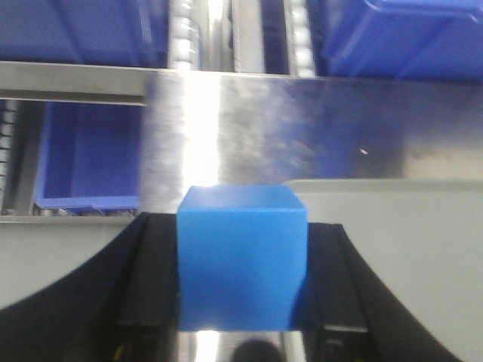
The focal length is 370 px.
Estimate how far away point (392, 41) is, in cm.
42.3
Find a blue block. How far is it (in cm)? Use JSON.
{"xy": [242, 234], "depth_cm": 9.4}
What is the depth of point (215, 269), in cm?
9.6
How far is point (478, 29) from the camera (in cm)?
40.6
